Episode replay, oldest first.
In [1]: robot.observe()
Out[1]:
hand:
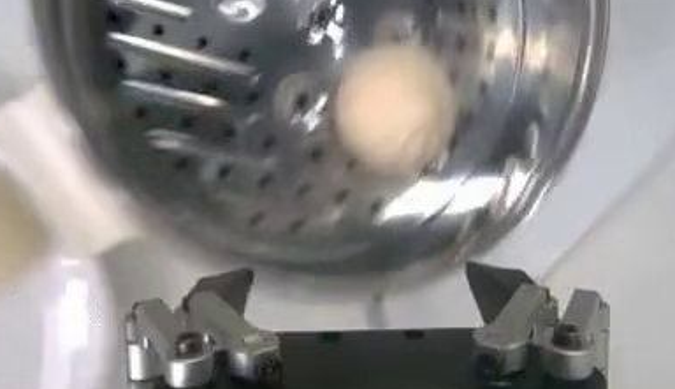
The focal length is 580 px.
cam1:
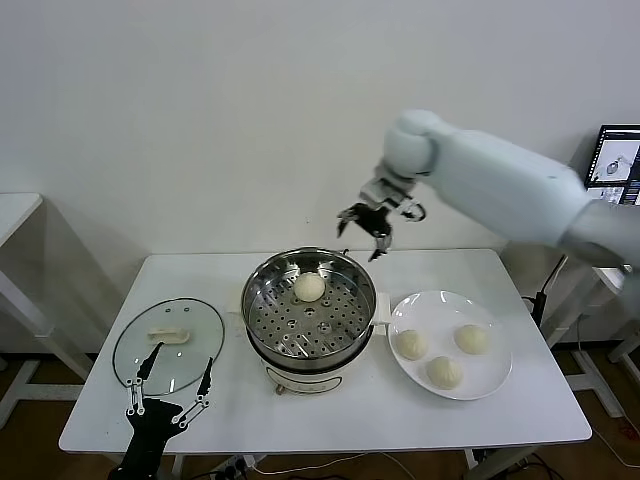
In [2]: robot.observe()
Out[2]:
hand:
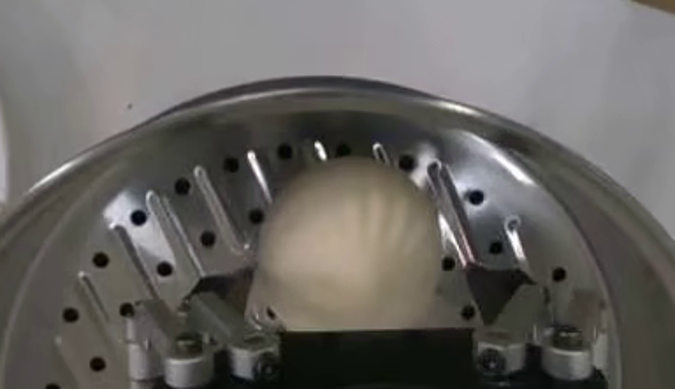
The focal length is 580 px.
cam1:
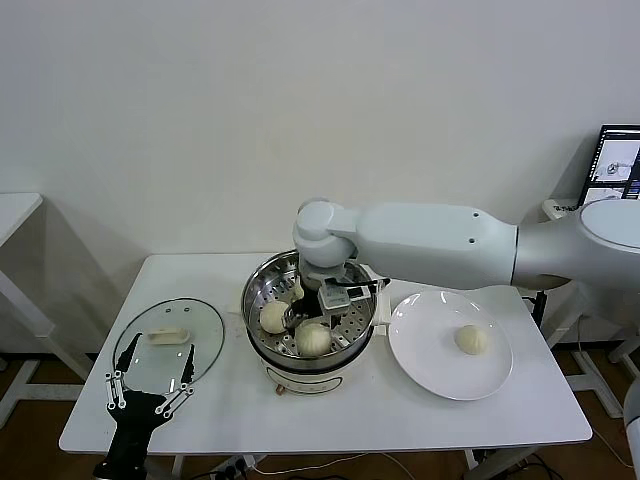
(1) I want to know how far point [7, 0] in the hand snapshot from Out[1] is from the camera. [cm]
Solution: 42.8 centimeters
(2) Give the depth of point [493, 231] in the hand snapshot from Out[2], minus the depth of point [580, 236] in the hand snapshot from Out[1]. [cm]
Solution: -32.7 centimeters
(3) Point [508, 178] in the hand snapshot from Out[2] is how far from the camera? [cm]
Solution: 26.2 centimeters
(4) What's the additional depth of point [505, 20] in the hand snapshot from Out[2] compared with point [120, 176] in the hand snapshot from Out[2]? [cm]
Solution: 12.9 centimeters
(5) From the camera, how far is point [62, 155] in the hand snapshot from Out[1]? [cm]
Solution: 27.6 centimeters
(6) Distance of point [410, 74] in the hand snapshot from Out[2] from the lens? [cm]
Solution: 39.2 centimeters
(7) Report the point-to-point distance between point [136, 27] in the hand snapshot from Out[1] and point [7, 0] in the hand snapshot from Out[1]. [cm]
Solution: 17.4 centimeters
